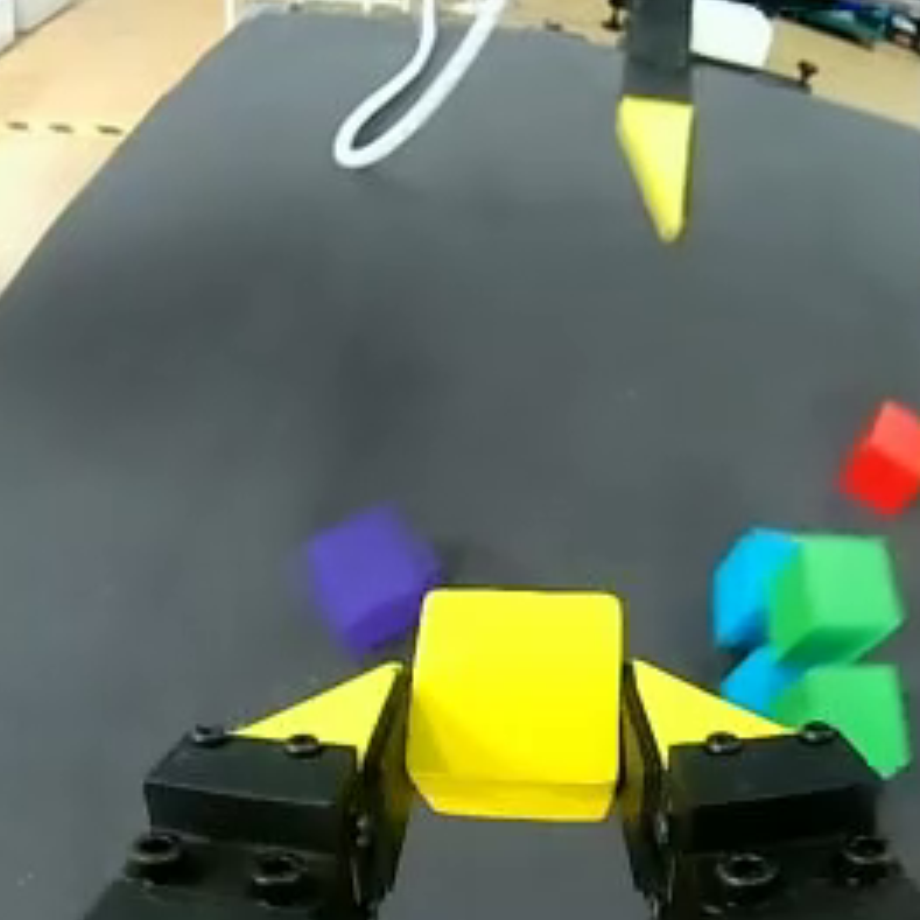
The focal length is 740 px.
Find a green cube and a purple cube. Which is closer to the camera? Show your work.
Green cube: pixel (848, 694), depth ~ 17.3 cm
Purple cube: pixel (372, 571), depth ~ 20.9 cm
Compare the depths: 17.3 < 20.9
Closer to the camera: green cube
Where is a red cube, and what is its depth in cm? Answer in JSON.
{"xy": [886, 466], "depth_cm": 28.4}
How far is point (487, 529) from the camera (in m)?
0.260
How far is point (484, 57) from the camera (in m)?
0.519
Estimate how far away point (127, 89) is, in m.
1.903
